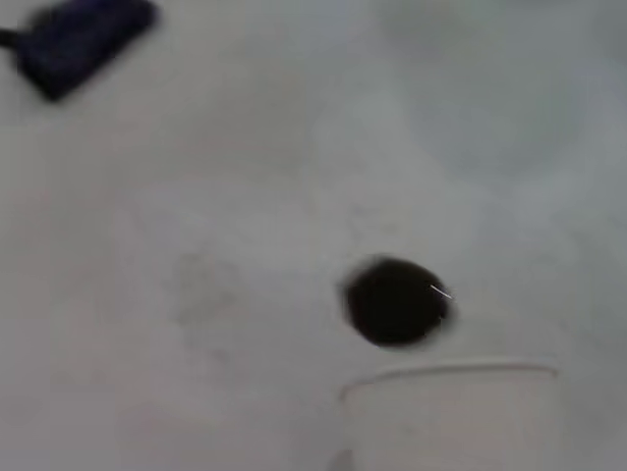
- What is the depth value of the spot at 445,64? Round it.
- The depth is 37 cm.
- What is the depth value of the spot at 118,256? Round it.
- The depth is 36 cm.
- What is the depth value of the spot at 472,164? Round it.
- The depth is 33 cm.
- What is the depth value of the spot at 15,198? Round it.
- The depth is 42 cm.
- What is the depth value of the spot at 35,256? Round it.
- The depth is 38 cm.
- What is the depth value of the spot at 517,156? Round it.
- The depth is 32 cm.
